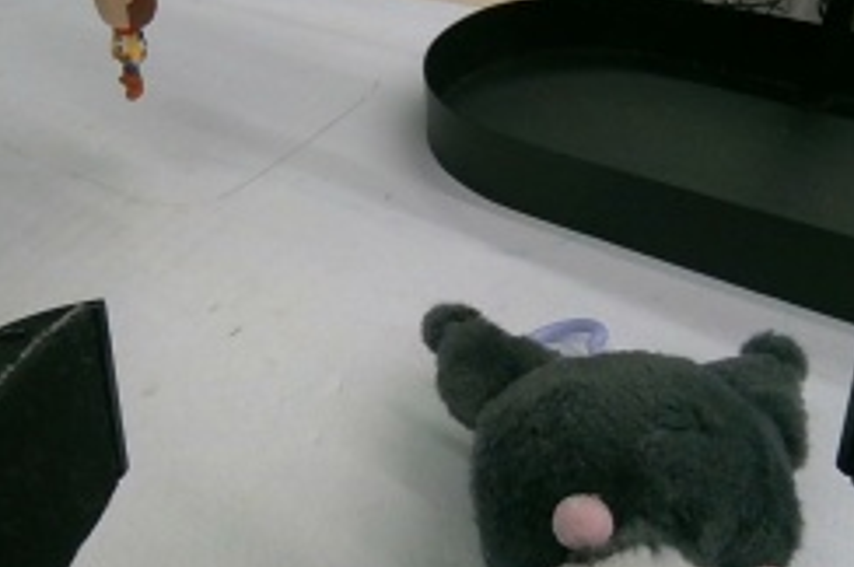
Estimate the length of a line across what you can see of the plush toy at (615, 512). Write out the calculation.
Physical size ≈ 5.9 cm
Opposite edges: (477, 509), (799, 516)
Apparent size = √((799 - 477)² + (516 - 509)²) = 322 px
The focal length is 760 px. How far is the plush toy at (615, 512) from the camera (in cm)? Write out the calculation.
Distance = focal length × physical size / apparent size = 760 × 5.9 / 322 = 13.9 cm
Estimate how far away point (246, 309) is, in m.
0.249
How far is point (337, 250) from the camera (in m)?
0.272
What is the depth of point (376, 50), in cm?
40.2
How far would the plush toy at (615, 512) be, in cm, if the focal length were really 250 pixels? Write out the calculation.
Distance = focal length × physical size / apparent size = 250 × 5.9 / 322 = 4.6 cm
